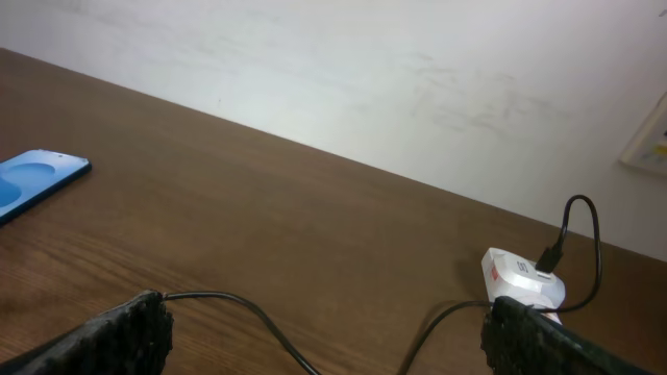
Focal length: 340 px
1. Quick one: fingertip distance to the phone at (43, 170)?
17.2 in
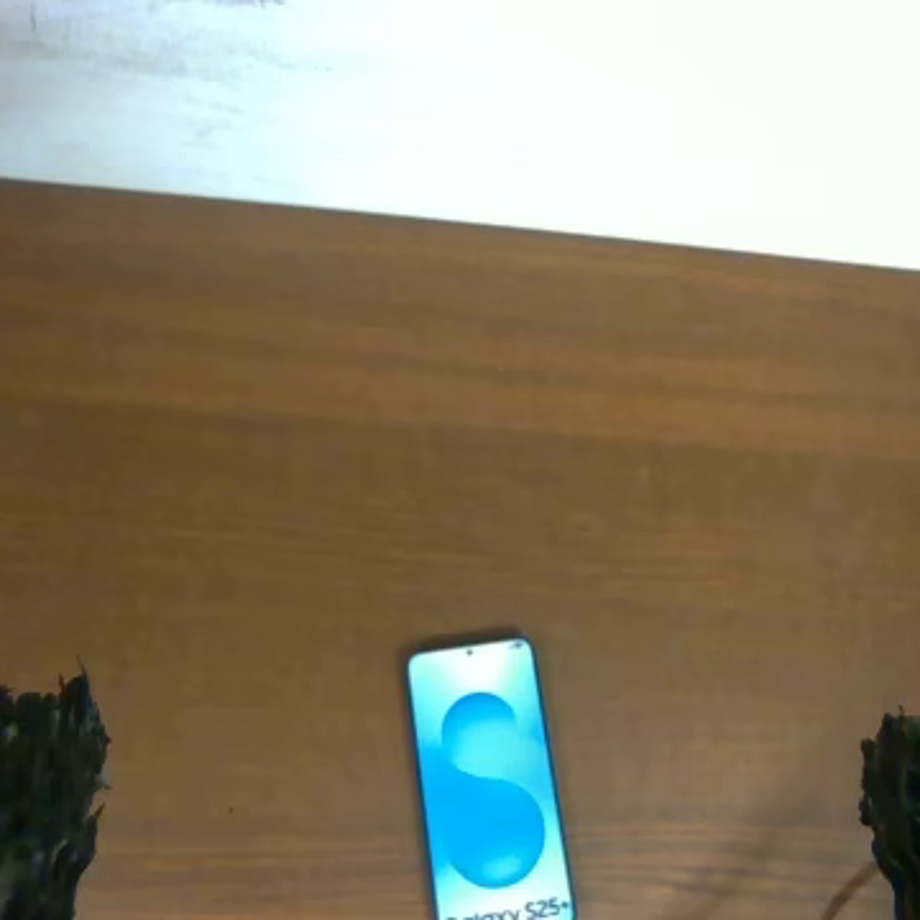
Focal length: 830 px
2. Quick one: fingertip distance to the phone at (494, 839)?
15.6 in
